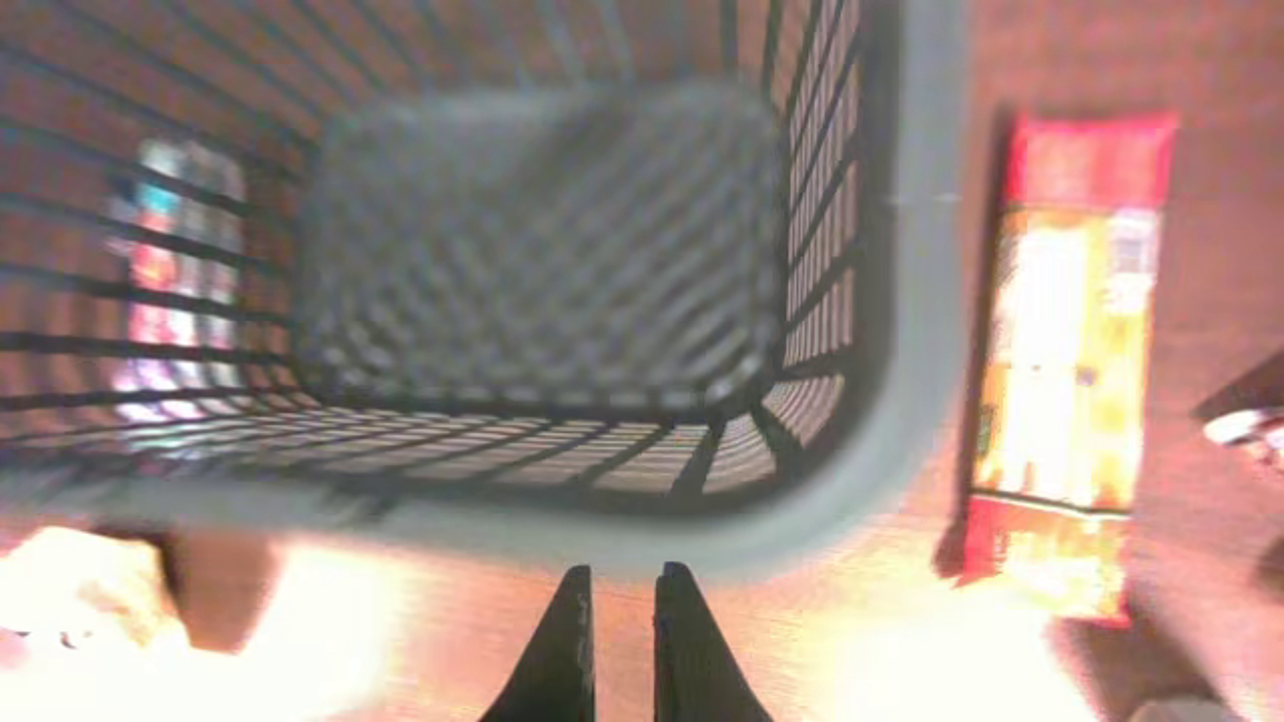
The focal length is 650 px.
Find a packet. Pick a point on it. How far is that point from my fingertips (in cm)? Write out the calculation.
Where the fingertips would meet: pixel (634, 598), depth: about 9.5 cm
Packet: pixel (1064, 388), depth: about 37.8 cm
Forward = object depth - fingertip depth = 37.8 - 9.5 = 28.3 cm
Right of the fingertips: about 25.1 cm
Down from the fingertips: about -1.8 cm
Total distance = sqrt(forward^2 + right^2 + down^2) = sqrt(28.3^2 + 25.1^2 + (-1.8)^2) = 37.9 cm
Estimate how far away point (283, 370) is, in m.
0.468
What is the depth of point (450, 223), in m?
0.476
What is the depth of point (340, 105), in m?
0.480
